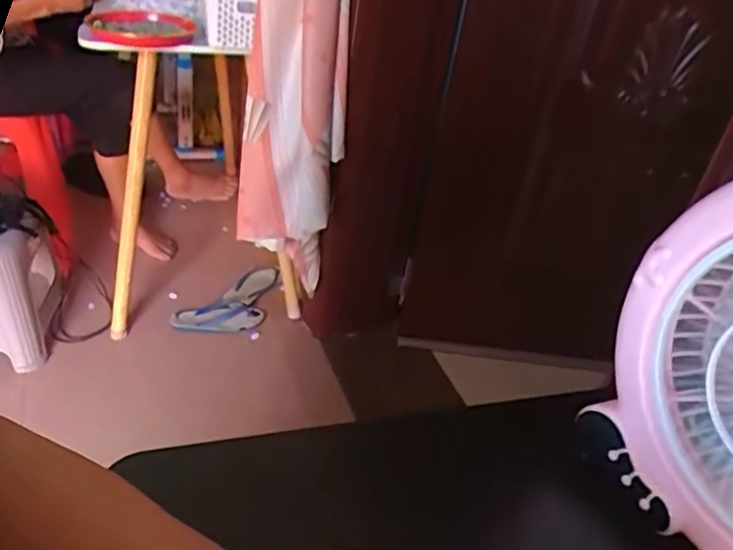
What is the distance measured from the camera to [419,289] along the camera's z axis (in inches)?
64.89

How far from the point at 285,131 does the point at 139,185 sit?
15.71 inches

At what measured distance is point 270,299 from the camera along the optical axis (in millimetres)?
1738

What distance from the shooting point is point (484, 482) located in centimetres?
46.1

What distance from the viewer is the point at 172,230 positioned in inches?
81.96

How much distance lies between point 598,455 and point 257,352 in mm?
1359

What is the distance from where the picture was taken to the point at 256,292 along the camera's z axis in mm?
1764

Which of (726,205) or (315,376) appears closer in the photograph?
(726,205)

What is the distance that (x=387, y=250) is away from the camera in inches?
66.95

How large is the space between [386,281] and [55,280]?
0.84 metres

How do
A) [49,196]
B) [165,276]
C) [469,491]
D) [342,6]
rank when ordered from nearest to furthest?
[469,491], [342,6], [49,196], [165,276]

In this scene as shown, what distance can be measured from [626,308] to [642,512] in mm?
132

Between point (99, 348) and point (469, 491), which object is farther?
point (99, 348)

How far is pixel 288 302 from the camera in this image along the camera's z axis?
5.609ft

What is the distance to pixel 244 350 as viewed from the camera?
5.658ft

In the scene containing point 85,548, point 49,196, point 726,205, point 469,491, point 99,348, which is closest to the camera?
point 85,548

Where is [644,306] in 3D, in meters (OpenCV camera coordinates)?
(0.183, 0.021, 0.415)

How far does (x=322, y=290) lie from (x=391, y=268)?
0.826ft

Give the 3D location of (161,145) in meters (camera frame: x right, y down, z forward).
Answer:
(-0.574, -0.364, 1.714)

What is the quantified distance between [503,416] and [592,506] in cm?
8.3

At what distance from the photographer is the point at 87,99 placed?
1.62m

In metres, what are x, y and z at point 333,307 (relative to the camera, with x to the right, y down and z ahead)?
(-0.099, 0.095, 1.811)
